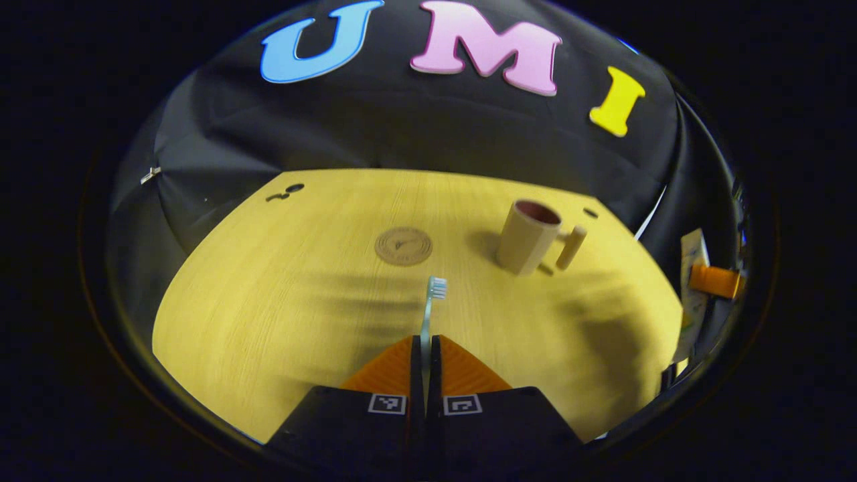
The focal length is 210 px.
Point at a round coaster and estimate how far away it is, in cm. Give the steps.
Location: (402, 246)
Endpoints: (374, 246), (432, 246)
Size in pixels = 432 - 374 = 58 px
Actual size ≈ 9.5 cm
Distance from the camera = focal length × actual size / size in pixels = 210 × 9.5 / 58 = 34.4 cm
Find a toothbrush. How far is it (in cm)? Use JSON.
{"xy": [433, 290], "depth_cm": 18.0}
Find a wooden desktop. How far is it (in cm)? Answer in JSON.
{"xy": [282, 308], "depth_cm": 22.0}
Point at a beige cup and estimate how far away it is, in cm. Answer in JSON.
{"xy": [529, 235], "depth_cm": 25.3}
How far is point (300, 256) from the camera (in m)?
0.30
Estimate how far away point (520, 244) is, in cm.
26.7
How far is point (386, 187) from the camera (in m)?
0.51
